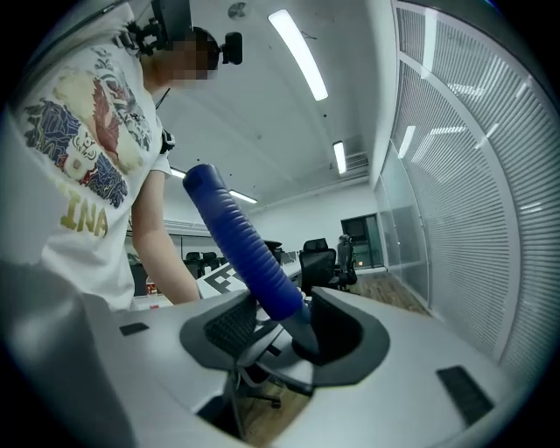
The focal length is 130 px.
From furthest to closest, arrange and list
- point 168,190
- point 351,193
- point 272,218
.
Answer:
1. point 272,218
2. point 351,193
3. point 168,190

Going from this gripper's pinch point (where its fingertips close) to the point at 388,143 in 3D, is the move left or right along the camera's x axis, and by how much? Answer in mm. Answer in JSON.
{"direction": "right", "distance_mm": 1652}

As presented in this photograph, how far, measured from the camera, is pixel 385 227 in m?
3.047

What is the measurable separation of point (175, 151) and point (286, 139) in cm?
270.7

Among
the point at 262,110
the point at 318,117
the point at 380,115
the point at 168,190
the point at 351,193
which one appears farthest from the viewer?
the point at 351,193

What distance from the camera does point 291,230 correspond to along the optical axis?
4.864m

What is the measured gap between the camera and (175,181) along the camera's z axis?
3.241 m

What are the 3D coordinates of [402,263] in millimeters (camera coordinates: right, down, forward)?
(2383, 777, 2040)

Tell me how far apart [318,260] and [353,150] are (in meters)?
3.653

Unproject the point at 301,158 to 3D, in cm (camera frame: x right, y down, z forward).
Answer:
(53.9, -193.9, 362.8)

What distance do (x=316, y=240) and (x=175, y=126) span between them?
11.103 ft

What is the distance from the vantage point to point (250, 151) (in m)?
3.042

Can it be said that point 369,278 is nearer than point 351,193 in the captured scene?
Yes

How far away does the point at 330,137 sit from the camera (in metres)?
2.991

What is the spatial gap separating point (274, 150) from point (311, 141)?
97.9cm

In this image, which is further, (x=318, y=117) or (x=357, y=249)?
(x=357, y=249)

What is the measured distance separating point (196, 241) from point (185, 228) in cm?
72.0

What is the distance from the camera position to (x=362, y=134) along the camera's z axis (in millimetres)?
2713

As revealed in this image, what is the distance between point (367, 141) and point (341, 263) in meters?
3.055

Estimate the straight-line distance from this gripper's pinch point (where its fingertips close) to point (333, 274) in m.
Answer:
1.683

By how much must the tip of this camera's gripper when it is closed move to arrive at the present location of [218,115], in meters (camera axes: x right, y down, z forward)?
(-1.220, -2.136, 1.826)

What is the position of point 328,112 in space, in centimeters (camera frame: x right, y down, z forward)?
(98.8, -244.6, 228.1)

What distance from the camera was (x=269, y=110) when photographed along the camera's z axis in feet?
6.824

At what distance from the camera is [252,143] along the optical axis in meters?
2.832

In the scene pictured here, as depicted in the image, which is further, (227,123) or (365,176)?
(365,176)

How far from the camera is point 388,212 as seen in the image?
8.567 ft

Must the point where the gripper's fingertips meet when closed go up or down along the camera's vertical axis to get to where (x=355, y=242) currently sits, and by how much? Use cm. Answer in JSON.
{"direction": "down", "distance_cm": 56.0}
